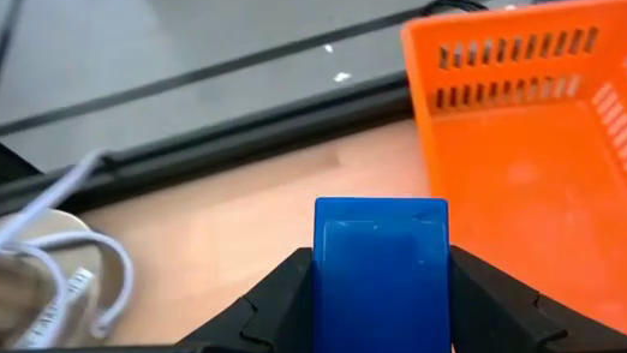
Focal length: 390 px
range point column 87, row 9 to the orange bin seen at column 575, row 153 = 247.4 centimeters
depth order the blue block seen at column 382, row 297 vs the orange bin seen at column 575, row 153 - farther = The orange bin
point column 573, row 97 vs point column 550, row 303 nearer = Point column 550, row 303
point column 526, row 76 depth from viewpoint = 20.4 centimeters
